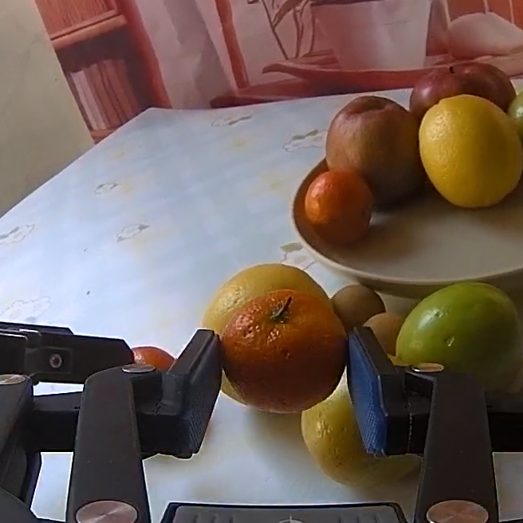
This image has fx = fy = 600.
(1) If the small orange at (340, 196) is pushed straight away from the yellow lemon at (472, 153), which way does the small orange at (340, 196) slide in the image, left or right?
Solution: left
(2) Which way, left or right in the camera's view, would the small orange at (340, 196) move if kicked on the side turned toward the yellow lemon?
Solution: left
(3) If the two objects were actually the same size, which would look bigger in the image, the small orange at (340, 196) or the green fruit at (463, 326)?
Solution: the green fruit
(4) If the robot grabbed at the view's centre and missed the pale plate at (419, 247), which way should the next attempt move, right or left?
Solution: right
